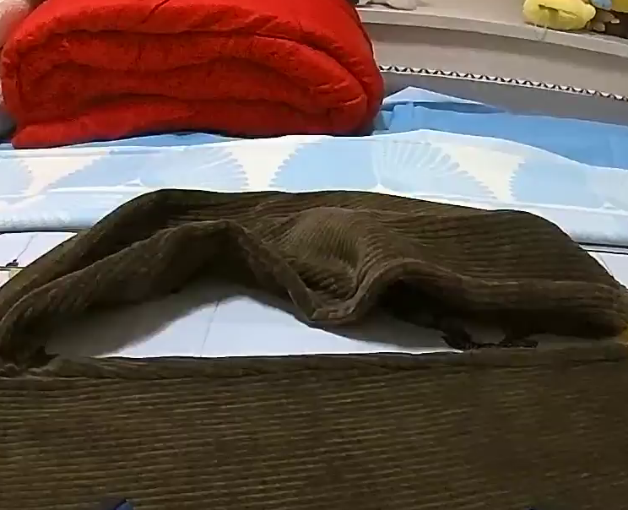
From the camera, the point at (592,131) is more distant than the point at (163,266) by 20.8 inches.
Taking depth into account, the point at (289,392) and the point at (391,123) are 24.4 inches apart.
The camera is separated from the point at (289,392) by 16.3 inches.
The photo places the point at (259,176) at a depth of 30.3 inches.
